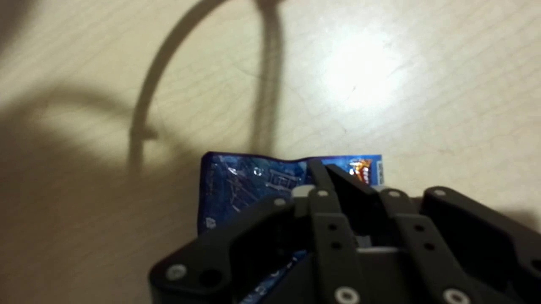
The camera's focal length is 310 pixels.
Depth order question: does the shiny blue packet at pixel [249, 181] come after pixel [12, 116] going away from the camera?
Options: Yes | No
No
